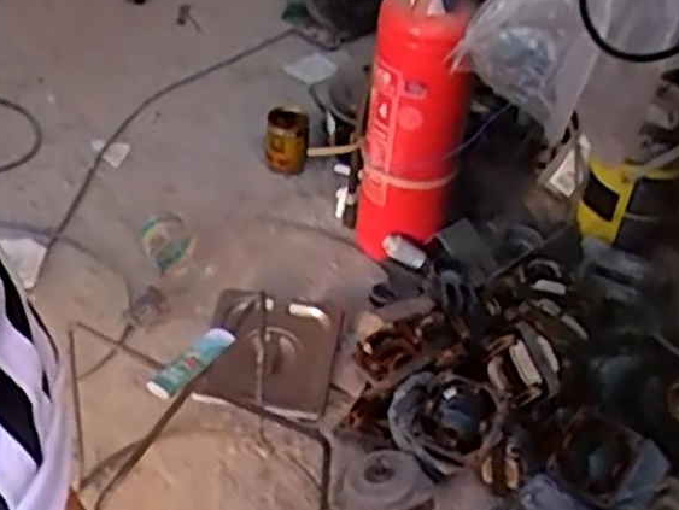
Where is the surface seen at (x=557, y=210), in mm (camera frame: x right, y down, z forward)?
(323, -66, 1376)

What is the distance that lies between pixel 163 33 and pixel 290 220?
569 millimetres

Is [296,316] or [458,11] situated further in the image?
[296,316]

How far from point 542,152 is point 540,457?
55.8 cm

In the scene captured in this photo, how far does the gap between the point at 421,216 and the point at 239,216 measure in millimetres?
285

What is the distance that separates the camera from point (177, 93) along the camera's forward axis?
60.29 inches

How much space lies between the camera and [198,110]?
1.506 m

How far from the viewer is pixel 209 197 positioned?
1.382m

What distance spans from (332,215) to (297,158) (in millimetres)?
96

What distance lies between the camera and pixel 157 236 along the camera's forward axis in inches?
48.13

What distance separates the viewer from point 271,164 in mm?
1410

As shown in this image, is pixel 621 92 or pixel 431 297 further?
pixel 431 297

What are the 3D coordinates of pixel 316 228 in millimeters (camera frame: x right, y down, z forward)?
(-33, -38, 1330)

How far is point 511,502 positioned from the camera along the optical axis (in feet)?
3.083

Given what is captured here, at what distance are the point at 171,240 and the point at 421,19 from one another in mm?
437

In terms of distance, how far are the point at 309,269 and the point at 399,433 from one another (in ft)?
1.144

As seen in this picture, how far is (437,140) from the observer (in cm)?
114.6

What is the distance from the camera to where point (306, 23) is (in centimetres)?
171.5

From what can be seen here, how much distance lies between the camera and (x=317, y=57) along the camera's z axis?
1682 mm

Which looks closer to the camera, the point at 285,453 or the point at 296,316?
the point at 285,453

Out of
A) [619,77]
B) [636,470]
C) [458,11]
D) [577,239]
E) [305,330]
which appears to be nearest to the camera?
[619,77]

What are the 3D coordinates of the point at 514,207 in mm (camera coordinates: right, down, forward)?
(275, -74, 1460)

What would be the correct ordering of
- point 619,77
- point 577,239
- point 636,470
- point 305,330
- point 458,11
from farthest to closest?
point 577,239 > point 305,330 > point 458,11 > point 636,470 > point 619,77
